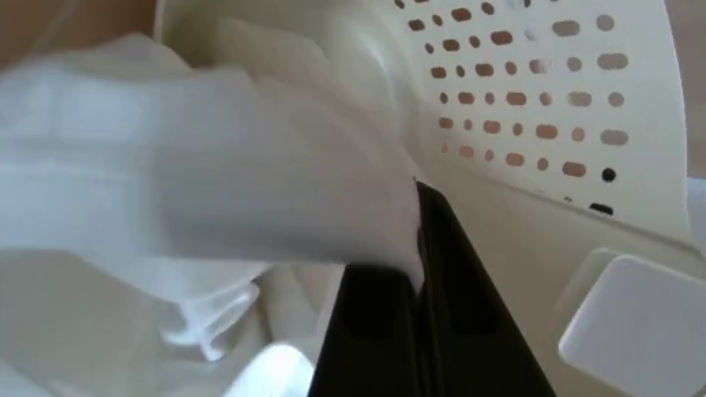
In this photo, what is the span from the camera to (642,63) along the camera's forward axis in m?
0.37

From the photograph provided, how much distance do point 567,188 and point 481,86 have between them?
5.99 inches

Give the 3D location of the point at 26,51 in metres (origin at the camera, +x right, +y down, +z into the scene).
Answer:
(-0.280, -0.126, 0.392)

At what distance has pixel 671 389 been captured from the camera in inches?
25.08

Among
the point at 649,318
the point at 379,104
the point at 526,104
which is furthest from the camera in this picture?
the point at 649,318

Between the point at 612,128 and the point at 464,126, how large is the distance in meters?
0.18

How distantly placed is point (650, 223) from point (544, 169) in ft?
0.40

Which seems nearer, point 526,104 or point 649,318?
point 526,104

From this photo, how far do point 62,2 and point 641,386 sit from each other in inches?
35.10

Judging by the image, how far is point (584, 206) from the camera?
44.5cm

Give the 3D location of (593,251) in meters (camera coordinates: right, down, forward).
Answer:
(0.229, 0.050, 0.408)

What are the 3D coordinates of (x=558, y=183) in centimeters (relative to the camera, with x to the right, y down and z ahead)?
(22.2, -1.6, 46.8)

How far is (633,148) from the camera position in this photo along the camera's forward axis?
39.7 centimetres

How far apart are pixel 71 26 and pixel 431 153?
1.358 feet

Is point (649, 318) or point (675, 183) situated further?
point (649, 318)

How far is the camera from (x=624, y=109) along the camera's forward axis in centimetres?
39.4

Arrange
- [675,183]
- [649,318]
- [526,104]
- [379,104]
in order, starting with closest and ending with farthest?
[675,183] → [526,104] → [379,104] → [649,318]

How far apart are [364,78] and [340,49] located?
1.91 inches

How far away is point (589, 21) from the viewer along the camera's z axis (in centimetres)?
37.6

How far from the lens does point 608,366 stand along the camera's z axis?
0.71 metres

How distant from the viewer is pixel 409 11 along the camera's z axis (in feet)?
1.66

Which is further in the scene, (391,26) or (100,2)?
(391,26)

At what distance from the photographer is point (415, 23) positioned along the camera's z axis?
20.36 inches
